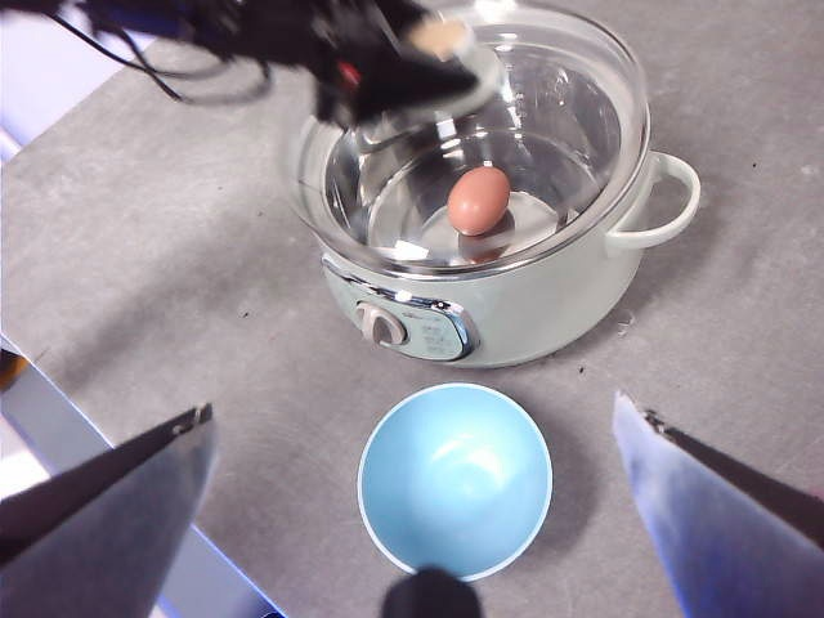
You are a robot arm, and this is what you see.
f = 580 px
Q1. Which direction word would guide someone correctly about where the lid seen at 337,156 is relative to the steamer seen at 555,291, left or right?
A1. left

Q2. Seen from behind a backlit sign showing this photo, does the steamer seen at 555,291 appear to the right or left of the lid seen at 337,156?
A2. left

